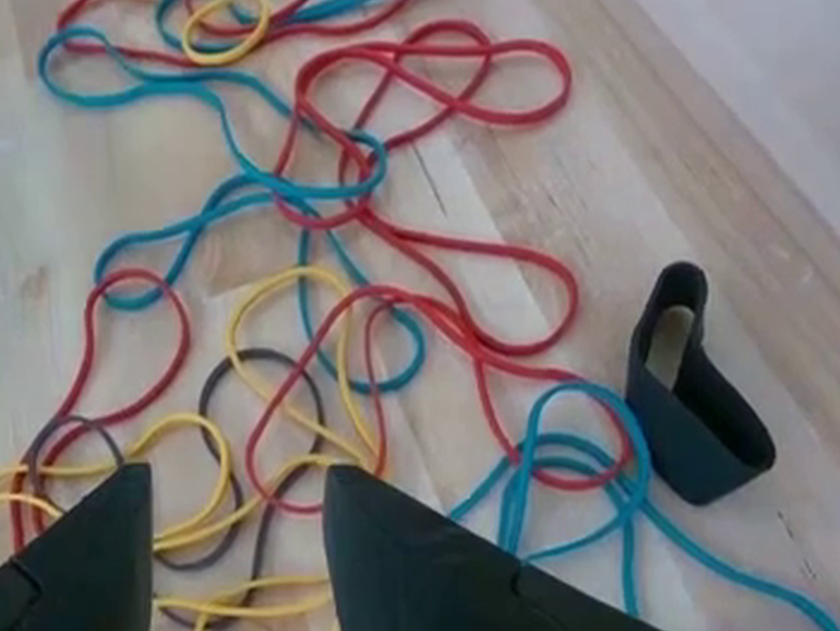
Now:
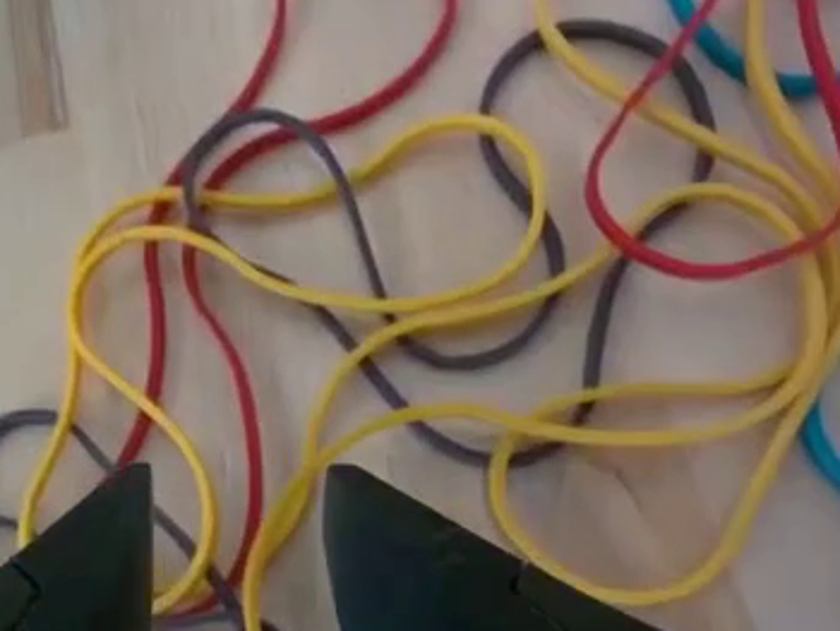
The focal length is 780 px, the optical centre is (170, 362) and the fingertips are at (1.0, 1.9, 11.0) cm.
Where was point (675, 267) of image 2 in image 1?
[297, 507]
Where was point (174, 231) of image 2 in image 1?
[25, 497]
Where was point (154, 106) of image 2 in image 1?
[17, 408]
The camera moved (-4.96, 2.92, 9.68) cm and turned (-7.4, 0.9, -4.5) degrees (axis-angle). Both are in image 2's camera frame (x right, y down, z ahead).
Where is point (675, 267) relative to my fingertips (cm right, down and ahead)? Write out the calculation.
Match in image 1: (297, 507)
Lens distortion: small
With the camera's turn undone = (297, 507) rotated by (7.4, -0.9, 4.5) degrees = (275, 413)
Disparity in x = 275 - 675 = -400 px
Pixels from centre = 275 - 170 = 105 px
Depth = (focal length * move right - pixels from centre * move ahead) / disparity = (780 * (-4.96) - 105 * 9.68) / (-400) = (-3868.8 - 1016.4) / (-400) = -4885.2 / (-400) = 12.2 cm
Right of the camera = (x - centre x) * depth / focal length = (675 - 170) * 12.2 / 780 = 7.9 cm
Down from the camera = (y - centre y) * depth / focal length = (267 - 362) * 12.2 / 780 = -1.5 cm
From the fingertips = (right, down, depth) - fingertips = (7.9, -1.5, 12.2) - (1.0, 1.9, 11.0) = (6.9, -3.4, 1.2) cm
Would closing now pinch that exact spot? no
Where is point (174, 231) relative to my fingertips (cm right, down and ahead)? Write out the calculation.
Match in image 1: (25, 497)
Lens distortion: small
With the camera's turn undone = (25, 497) rotated by (7.4, -0.9, 4.5) degrees = (8, 383)
Disparity in x = 8 - 174 = -166 px
Pixels from centre = 8 - 170 = -162 px
Depth = (focal length * move right - pixels from centre * move ahead) / disparity = (780 * (-4.96) - (-162) * 9.68) / (-166) = (-3868.8 - (-1568.16)) / (-166) = -2300.64 / (-166) = 13.9 cm
Right of the camera = (x - centre x) * depth / focal length = (174 - 170) * 13.9 / 780 = 0.1 cm
Down from the camera = (y - centre y) * depth / focal length = (231 - 362) * 13.9 / 780 = -2.3 cm
From the fingertips = (right, down, depth) - fingertips = (0.1, -2.3, 13.9) - (1.0, 1.9, 11.0) = (-0.9, -4.2, 2.9) cm
Would closing now pinch that exact spot? no
